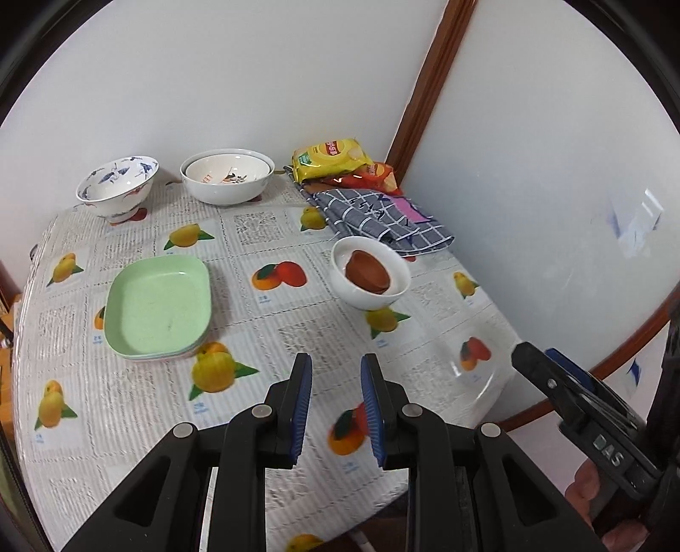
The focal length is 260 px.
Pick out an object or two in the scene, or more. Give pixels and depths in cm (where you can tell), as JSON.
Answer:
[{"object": "blue-patterned bowl", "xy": [117, 187]}, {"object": "grey checked cloth", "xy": [378, 217]}, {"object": "large white bowl", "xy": [228, 191], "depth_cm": 40.9}]

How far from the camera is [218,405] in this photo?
9.62 inches

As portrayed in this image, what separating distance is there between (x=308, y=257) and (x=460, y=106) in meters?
0.622

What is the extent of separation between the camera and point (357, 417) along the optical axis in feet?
0.924

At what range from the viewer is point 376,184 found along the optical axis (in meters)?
0.599

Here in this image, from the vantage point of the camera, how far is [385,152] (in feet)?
2.465

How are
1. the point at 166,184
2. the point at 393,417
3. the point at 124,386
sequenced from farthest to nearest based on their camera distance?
1. the point at 166,184
2. the point at 124,386
3. the point at 393,417

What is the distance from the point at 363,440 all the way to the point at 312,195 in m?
0.489

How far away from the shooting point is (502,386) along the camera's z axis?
0.367 meters

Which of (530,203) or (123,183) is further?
(530,203)

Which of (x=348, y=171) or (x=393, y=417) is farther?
(x=348, y=171)

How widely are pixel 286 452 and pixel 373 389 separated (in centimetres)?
4.1

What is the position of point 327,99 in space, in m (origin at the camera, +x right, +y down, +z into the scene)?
(-0.021, -0.495, 0.527)

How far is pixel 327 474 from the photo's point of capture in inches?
9.03

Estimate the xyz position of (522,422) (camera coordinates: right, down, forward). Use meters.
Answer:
(0.571, 0.389, 0.578)

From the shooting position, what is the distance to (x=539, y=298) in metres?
0.510

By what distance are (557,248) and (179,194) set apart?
0.860m

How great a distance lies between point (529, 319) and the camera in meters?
0.544
